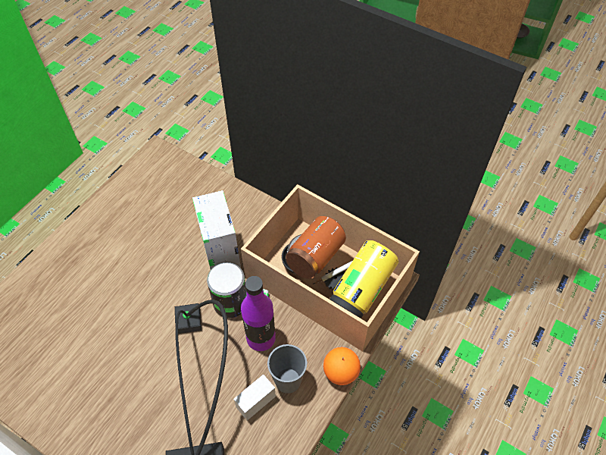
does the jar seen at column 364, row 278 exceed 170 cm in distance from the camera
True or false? False
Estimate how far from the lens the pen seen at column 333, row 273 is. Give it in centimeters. About 125.5 cm
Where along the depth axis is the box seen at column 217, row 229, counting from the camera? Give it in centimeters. About 118.7 cm
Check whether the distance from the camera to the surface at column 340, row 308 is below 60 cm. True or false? False
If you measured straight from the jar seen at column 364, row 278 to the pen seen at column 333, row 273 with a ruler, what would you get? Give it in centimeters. About 10.6 cm
